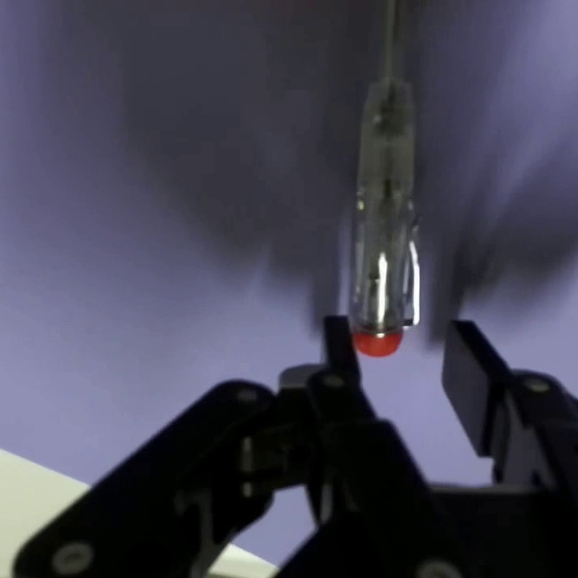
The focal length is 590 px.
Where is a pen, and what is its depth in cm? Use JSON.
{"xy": [384, 201], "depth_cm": 16.1}
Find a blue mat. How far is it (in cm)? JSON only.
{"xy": [154, 337], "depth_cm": 19.2}
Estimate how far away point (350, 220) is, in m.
0.171
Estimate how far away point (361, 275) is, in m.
0.168
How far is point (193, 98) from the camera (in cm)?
15.8
